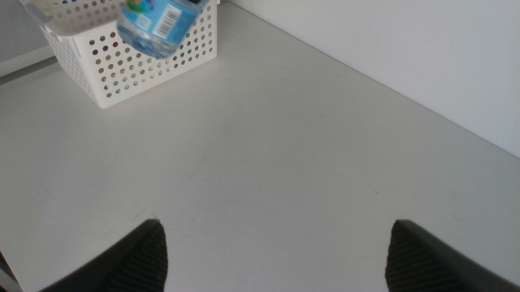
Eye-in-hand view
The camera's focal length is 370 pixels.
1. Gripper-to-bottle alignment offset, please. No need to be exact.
Move 11 cm to the left and 6 cm up to align with the bottle.
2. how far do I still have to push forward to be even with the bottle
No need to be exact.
That'd be 28 cm.
